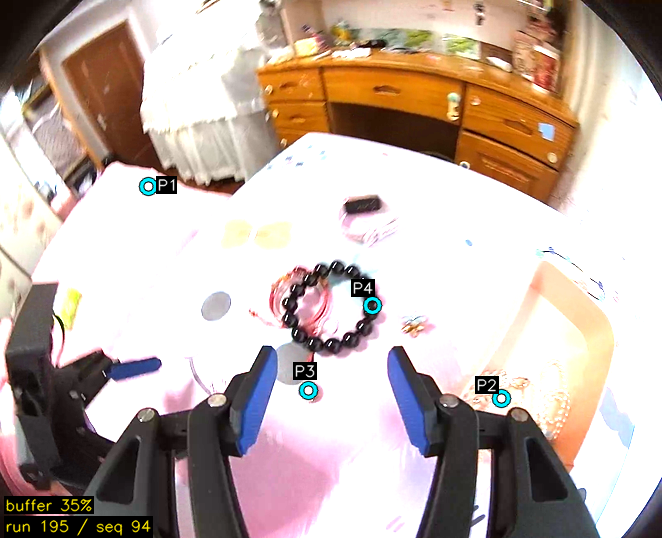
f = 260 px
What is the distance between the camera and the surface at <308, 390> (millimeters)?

Around 199 millimeters.

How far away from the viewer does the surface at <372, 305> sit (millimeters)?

219 millimeters.

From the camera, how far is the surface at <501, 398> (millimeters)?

I'd estimate 165 millimeters.

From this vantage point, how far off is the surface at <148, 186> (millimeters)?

I'd say 732 millimeters.

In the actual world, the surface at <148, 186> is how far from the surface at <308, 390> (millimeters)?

Somewhere around 993 millimeters.

